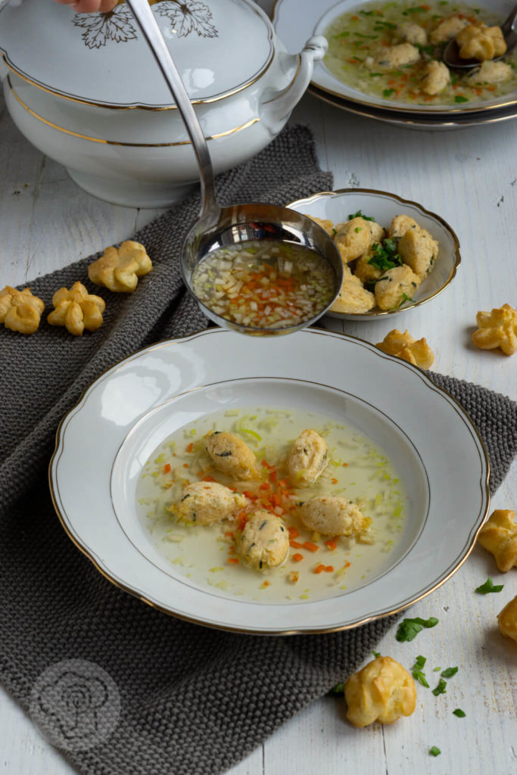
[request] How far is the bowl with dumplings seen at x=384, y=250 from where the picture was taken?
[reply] The bowl with dumplings seen at x=384, y=250 sits about 841 millimeters away.
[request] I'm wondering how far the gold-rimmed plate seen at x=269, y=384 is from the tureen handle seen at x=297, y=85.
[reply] That's roughly 218 millimeters.
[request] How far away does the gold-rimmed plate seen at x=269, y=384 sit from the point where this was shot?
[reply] About 765 millimeters from the camera.
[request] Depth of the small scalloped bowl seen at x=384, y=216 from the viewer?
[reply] It's 878 millimeters away.
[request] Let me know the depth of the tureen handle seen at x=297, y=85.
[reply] Its depth is about 842 millimeters.
